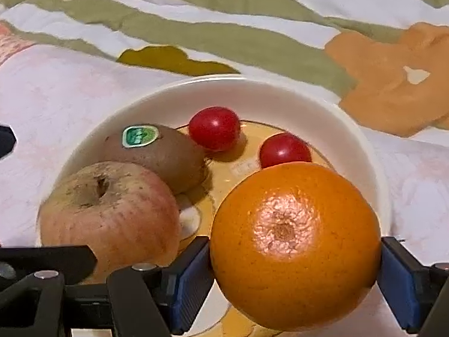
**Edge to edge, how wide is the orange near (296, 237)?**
It's about 5.1 centimeters across.

